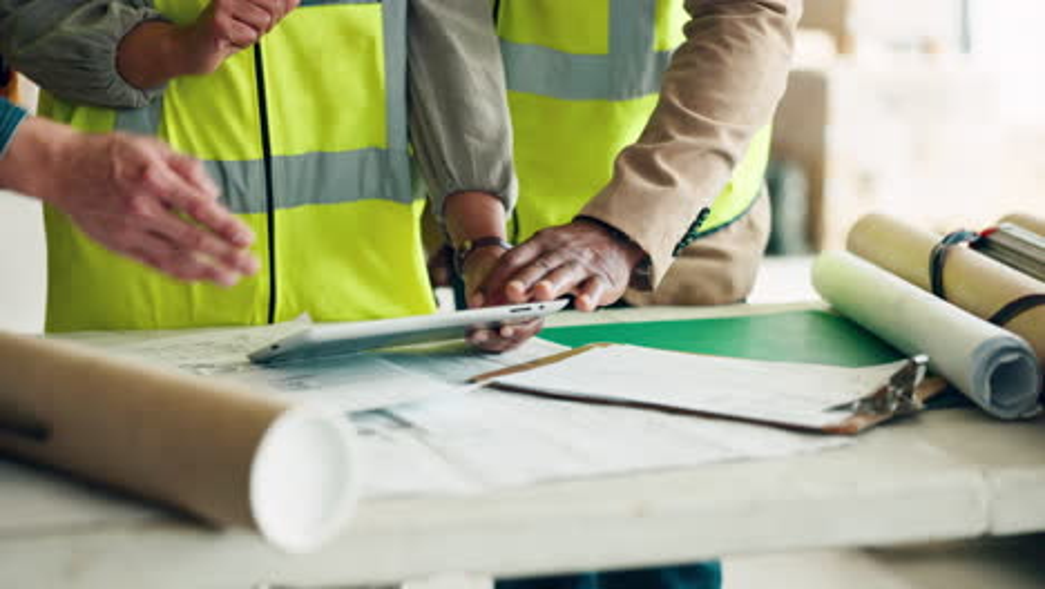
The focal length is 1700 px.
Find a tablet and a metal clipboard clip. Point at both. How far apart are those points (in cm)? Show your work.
Tablet: at (396, 331), depth ≈ 111.3 cm
Metal clipboard clip: at (894, 391), depth ≈ 108.4 cm
Difference across the image ≈ 32.2 cm
Depth difference = 111.3 − 108.4 = 2.9 cm
Total distance = √(difference across the image² + depth difference²) = √(32.2² + 2.9²) = 32.3 cm
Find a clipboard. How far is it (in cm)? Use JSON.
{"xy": [847, 425], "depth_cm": 103.0}
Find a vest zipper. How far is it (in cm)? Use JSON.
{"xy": [269, 179], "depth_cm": 147.6}
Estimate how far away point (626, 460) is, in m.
0.981
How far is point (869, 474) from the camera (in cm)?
97.0
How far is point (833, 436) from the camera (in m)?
1.024
